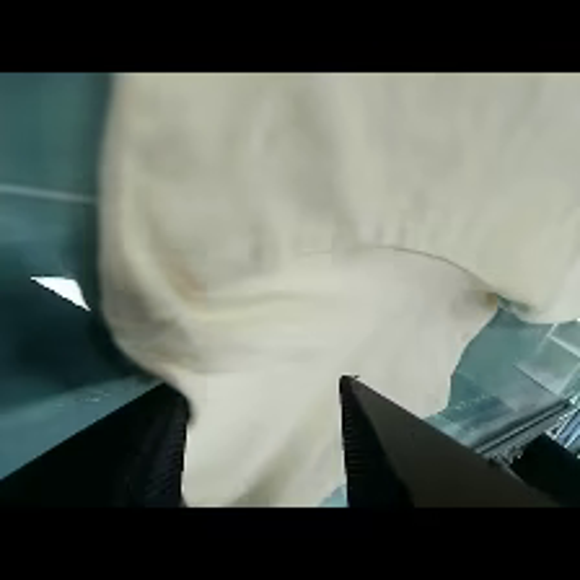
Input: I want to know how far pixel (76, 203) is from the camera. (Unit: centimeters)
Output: 10.7 centimeters
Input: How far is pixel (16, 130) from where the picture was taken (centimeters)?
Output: 9.4 centimeters
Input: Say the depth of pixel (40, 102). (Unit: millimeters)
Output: 94 millimeters
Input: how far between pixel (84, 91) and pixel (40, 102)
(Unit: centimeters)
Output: 0.7 centimeters
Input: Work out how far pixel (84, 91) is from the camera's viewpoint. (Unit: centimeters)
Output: 9.7 centimeters
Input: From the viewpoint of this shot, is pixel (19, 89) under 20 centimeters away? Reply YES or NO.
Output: YES
